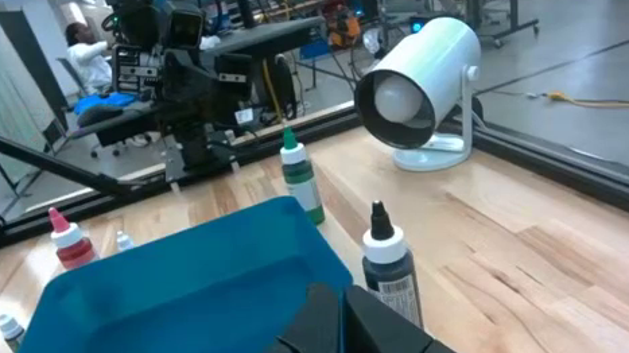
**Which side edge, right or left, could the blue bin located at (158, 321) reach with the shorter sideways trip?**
left

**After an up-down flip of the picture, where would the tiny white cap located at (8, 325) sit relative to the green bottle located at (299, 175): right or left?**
left

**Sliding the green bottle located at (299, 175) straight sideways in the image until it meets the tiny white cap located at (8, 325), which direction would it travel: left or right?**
left

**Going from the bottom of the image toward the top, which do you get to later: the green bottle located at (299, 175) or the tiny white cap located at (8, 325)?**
the green bottle

